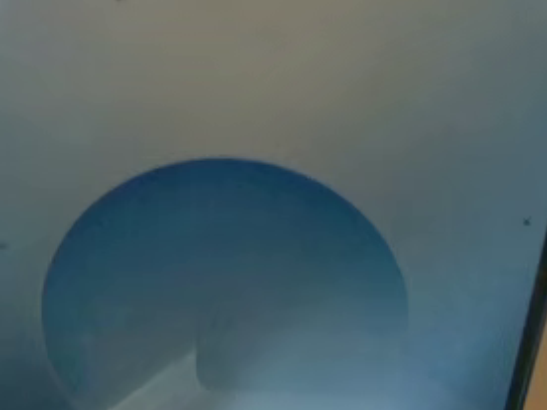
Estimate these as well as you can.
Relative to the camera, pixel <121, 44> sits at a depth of 6 cm.
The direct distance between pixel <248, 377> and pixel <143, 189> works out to 3 cm.
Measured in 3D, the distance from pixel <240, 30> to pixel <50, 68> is 2 cm.
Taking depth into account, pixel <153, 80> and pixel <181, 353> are 3 cm apart.
